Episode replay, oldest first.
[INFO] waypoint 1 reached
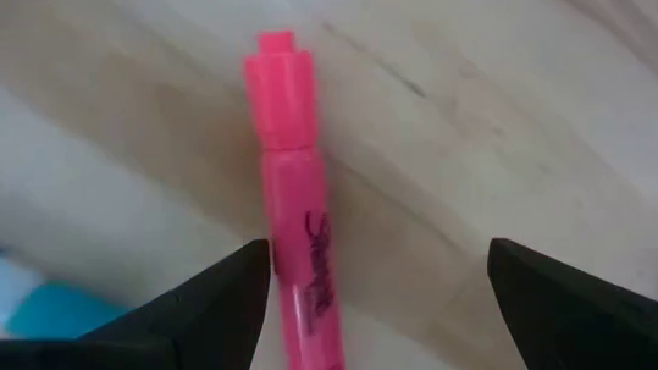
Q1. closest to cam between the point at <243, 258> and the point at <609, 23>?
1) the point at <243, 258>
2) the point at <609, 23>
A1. 1) the point at <243, 258>

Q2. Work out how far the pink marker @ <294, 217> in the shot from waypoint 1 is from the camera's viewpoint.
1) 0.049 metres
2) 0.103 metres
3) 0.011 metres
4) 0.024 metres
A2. 2) 0.103 metres

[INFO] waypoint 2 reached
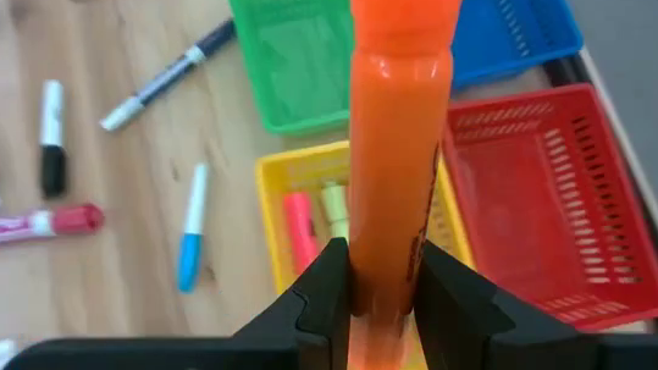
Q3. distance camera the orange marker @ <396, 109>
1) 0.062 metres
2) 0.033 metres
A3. 1) 0.062 metres

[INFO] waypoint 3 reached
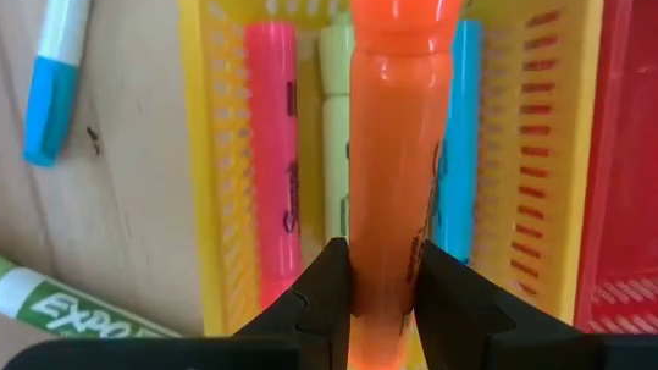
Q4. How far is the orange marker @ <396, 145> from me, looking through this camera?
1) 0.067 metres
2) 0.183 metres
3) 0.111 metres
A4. 1) 0.067 metres

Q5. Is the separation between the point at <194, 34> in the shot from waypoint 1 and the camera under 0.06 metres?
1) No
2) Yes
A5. 1) No

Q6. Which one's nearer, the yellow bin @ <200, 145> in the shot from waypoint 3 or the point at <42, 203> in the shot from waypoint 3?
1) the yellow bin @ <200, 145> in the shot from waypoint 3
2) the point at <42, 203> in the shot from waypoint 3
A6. 1) the yellow bin @ <200, 145> in the shot from waypoint 3

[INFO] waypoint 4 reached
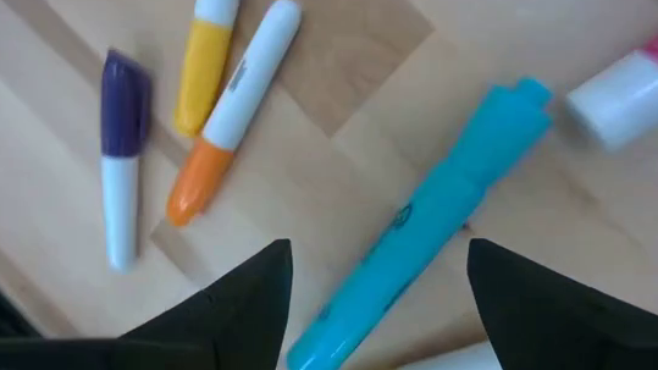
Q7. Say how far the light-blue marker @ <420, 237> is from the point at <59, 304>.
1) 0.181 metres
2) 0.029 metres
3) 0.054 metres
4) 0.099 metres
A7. 1) 0.181 metres

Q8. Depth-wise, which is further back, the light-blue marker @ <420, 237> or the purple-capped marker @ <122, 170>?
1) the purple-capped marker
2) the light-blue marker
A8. 1) the purple-capped marker

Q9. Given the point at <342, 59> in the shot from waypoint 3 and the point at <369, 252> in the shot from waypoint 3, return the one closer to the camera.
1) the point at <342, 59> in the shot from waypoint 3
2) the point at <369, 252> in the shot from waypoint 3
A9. 2) the point at <369, 252> in the shot from waypoint 3

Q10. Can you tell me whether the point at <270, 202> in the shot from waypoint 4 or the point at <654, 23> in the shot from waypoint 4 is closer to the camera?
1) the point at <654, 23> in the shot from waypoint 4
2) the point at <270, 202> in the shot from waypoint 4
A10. 1) the point at <654, 23> in the shot from waypoint 4

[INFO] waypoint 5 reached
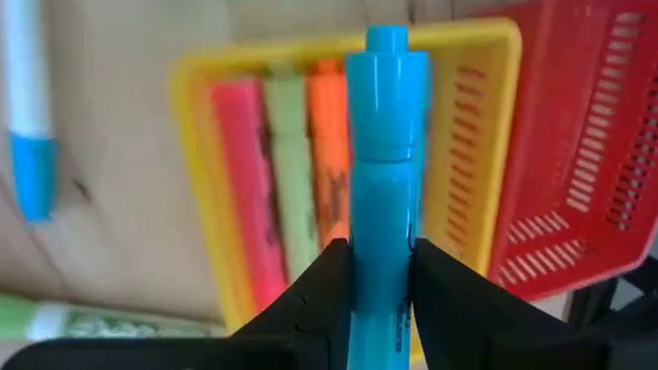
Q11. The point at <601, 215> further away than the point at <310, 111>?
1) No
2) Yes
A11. 2) Yes

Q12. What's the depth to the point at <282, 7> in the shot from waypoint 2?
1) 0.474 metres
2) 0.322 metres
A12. 2) 0.322 metres

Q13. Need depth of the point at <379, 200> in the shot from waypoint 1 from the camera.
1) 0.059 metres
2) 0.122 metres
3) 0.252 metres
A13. 2) 0.122 metres

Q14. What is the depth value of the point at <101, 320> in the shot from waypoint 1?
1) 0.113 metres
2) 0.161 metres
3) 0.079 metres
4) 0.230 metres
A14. 1) 0.113 metres

